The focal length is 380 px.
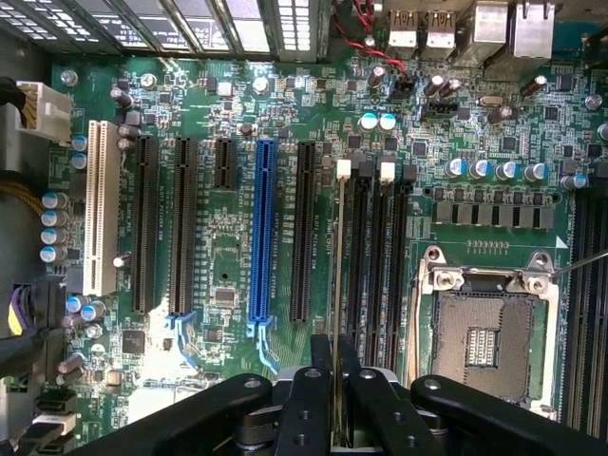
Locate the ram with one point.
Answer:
(337, 285)

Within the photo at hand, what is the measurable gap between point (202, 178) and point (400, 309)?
0.122m

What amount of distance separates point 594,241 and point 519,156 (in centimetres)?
5.9

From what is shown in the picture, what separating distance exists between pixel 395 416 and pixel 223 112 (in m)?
0.163

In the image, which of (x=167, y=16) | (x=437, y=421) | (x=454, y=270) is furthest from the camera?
(x=454, y=270)

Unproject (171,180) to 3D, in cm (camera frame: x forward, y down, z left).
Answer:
(19.6, -2.7, 6.9)

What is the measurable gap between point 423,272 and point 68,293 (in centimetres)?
18.5

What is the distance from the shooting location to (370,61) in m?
0.191

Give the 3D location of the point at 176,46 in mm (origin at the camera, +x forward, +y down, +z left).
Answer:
(184, -92, 63)

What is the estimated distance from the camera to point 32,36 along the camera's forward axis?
17.7cm

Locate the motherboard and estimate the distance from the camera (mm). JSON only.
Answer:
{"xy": [228, 266], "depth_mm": 196}

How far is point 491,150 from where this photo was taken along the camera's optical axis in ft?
0.627

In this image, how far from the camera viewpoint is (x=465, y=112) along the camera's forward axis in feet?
0.625

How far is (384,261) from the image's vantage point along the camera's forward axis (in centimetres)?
19.2

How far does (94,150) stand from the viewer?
7.08 inches

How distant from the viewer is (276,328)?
0.196 metres

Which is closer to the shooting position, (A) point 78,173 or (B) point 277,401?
(B) point 277,401

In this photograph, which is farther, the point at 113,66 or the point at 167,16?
the point at 113,66

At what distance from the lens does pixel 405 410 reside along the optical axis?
8.7cm
